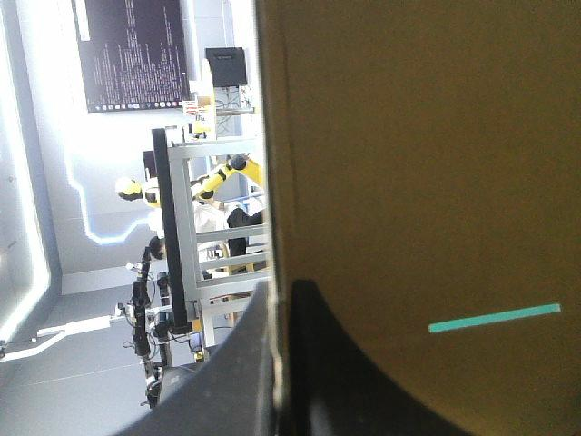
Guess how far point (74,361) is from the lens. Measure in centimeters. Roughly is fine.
about 346 cm
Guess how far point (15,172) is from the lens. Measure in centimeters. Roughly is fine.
about 418 cm
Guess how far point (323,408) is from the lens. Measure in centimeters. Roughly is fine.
about 6 cm
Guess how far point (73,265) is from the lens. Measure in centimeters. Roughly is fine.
about 468 cm
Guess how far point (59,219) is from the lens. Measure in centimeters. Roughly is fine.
about 460 cm
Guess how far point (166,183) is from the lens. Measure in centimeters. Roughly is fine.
about 127 cm
